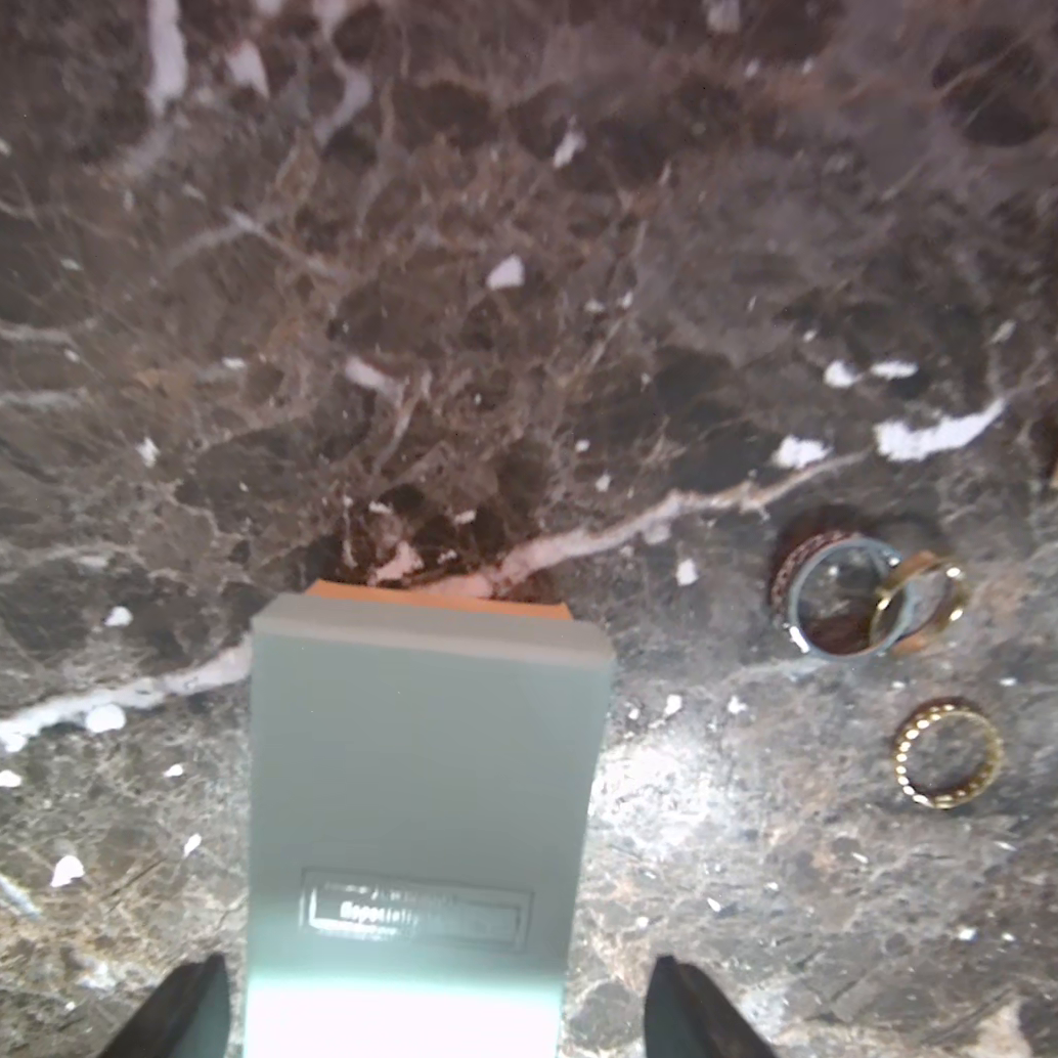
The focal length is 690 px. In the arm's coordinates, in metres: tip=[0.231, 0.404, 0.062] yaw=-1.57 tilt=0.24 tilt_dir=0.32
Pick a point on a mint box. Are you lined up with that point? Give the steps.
Mint box: pixel (426, 801)
Where the gripper would land: (441, 944)
Gap right in the picture ≈ -0.003 m
Gap up in the picture ≈ 0.021 m
Picture right, in the arm's axes = (cos(yaw), sin(yaw)) = (cos(-1.57), sin(-1.57)) = (0.001, -1.000)
Picture up, in the arm's axes = (-sin(yaw), cos(yaw)) = (1.000, 0.001)
Move = gap right · picture right + gap up · picture up = -0.003 · (0.001, -1.000) + 0.021 · (1.000, 0.001) = (0.021, 0.003) m
Goal = tip + move = (0.231, 0.404) + (0.021, 0.003) = (0.252, 0.407) m
Distance to move = √(0.021² + 0.003²) = 0.021 m
Lined up (within 0.02 m)? 0.021 ≥ 0.02, so no
